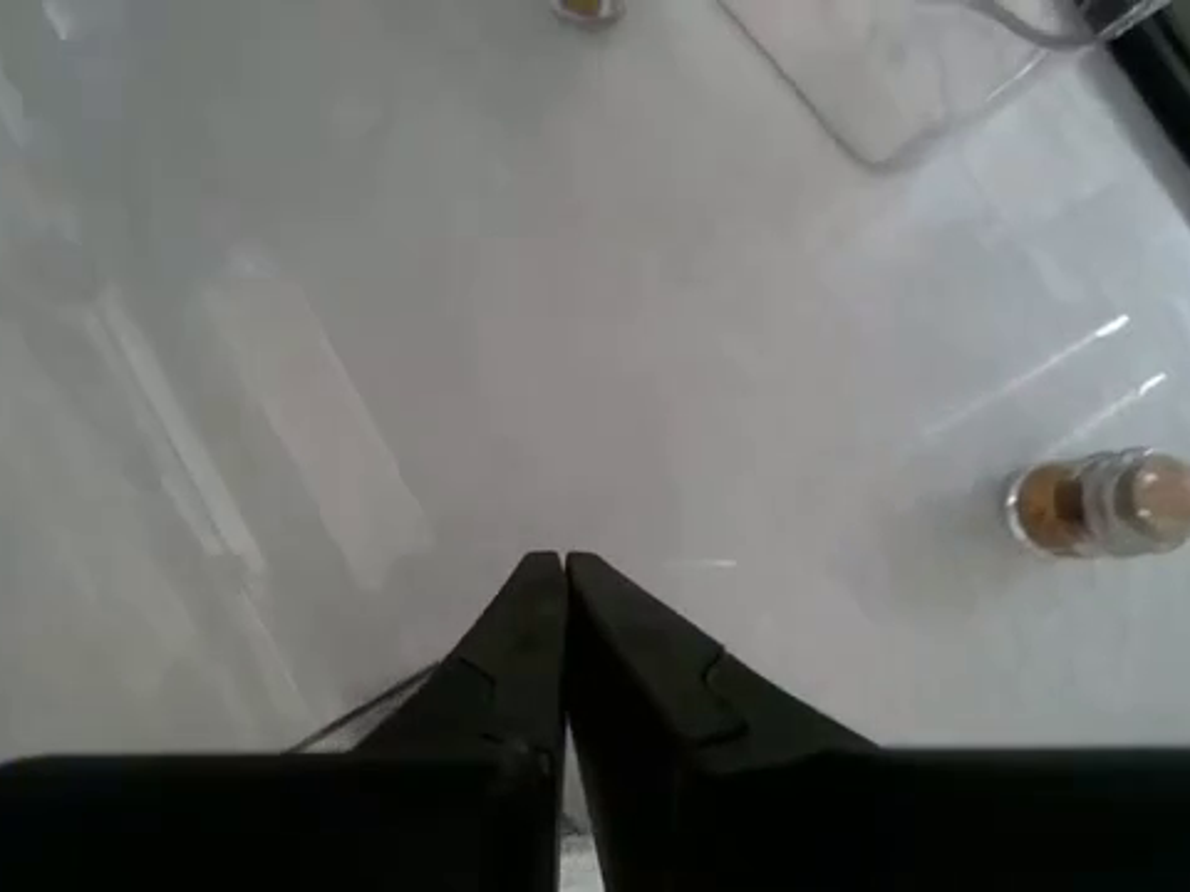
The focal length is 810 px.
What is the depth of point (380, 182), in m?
0.346
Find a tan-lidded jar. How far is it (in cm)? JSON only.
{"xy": [1109, 504], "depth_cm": 30.1}
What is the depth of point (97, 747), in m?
0.301
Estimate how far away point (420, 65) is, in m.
0.356
